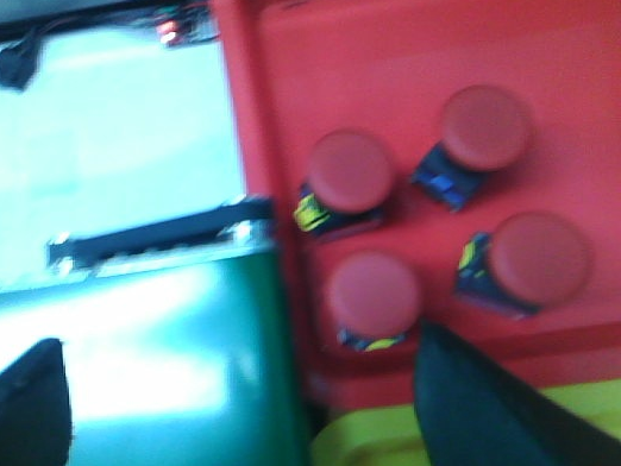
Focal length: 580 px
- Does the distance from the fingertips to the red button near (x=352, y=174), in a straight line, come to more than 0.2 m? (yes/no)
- No
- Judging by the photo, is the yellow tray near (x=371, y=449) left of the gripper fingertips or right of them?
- Right
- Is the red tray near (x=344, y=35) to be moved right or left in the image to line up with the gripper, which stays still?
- Left
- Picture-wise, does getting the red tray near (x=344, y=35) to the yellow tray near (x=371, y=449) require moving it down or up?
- Down
